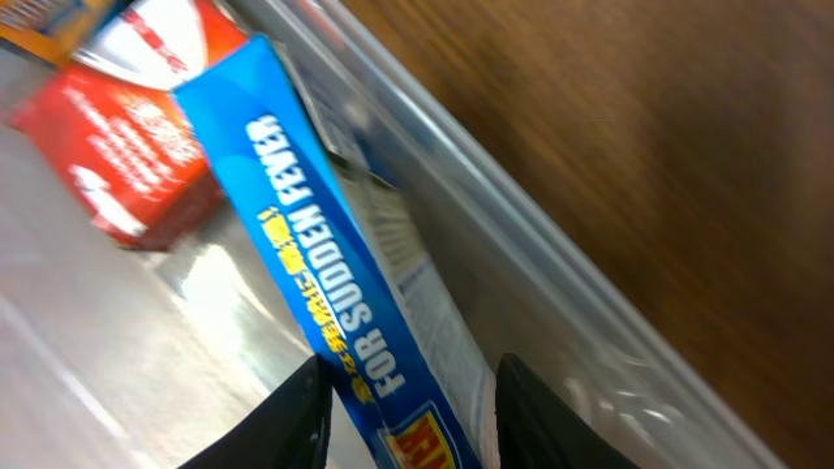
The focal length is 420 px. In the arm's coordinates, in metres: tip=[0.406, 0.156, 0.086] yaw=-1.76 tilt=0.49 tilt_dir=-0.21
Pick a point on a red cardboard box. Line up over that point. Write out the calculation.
Red cardboard box: pixel (106, 124)
Spot straight below the gripper: (412, 387)
Offset right in the picture ≈ -0.110 m
Offset up in the picture ≈ 0.077 m
Picture right, in the arm's axes = (cos(yaw), sin(yaw)) = (cos(-1.76), sin(-1.76)) = (-0.188, -0.982)
Picture up, in the arm's axes = (-sin(yaw), cos(yaw)) = (0.982, -0.188)
Move = offset right · picture right + offset up · picture up = -0.110 · (-0.188, -0.982) + 0.077 · (0.982, -0.188) = (0.096, 0.094) m
Goal = tip + move = (0.406, 0.156) + (0.096, 0.094) = (0.502, 0.250) m
Distance to move = √(0.096² + 0.094²) = 0.134 m
Lined up before moving (within 0.02 m)? 0.134 ≥ 0.02, so no
